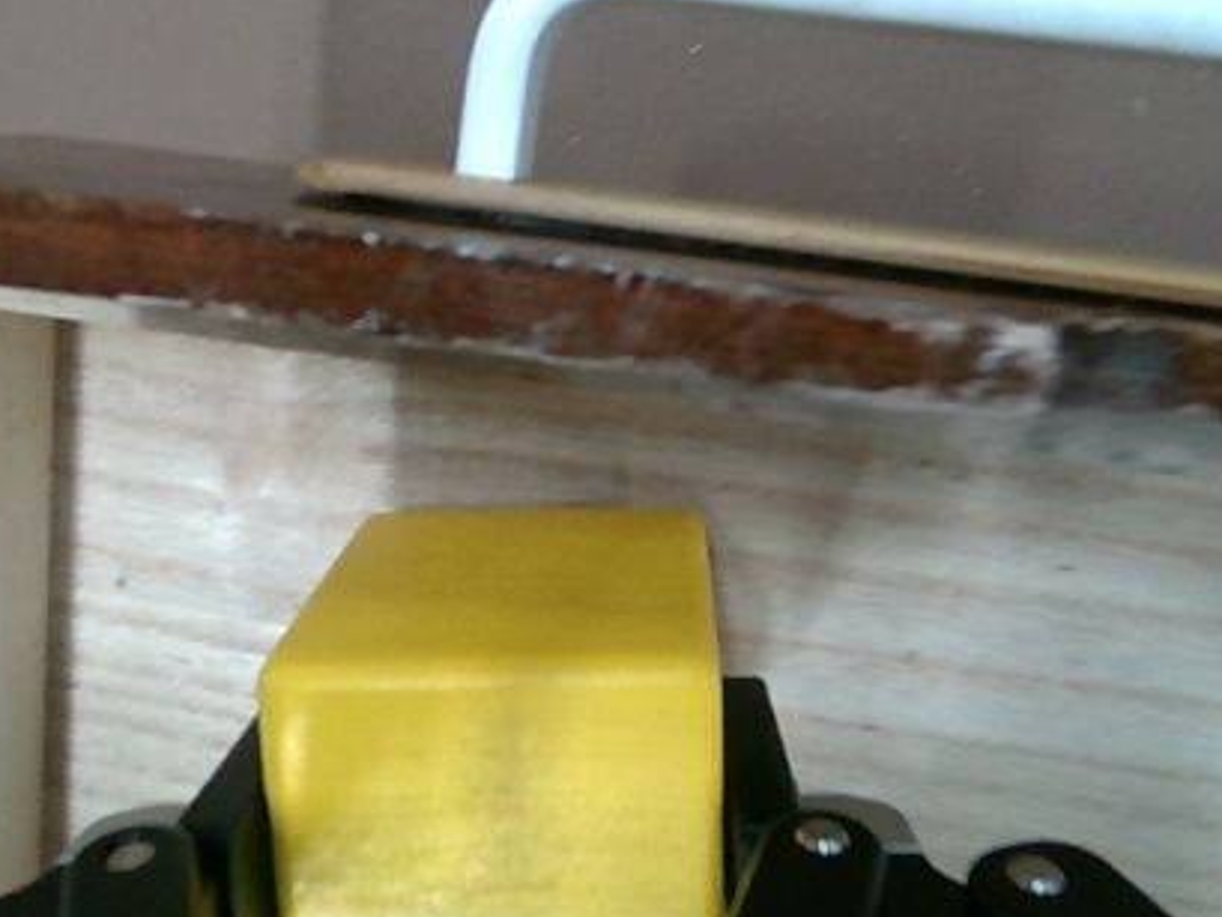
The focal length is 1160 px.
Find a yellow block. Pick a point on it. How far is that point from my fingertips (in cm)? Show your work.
Where the fingertips would meet: pixel (517, 733), depth: about 16.4 cm
Yellow block: pixel (491, 772), depth: about 12.5 cm
Ahead = object depth - fingertip depth = 12.5 - 16.4 = -3.9 cm
Right of the fingertips: about 0.0 cm
Down from the fingertips: about -1.0 cm
Straight-line distance = sqrt(ahead^2 + right^2 + down^2) = sqrt((-3.9)^2 + 0.0^2 + (-1.0)^2) = 4.0 cm
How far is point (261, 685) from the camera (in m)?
0.127
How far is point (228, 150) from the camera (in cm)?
28.2
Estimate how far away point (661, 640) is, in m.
0.130
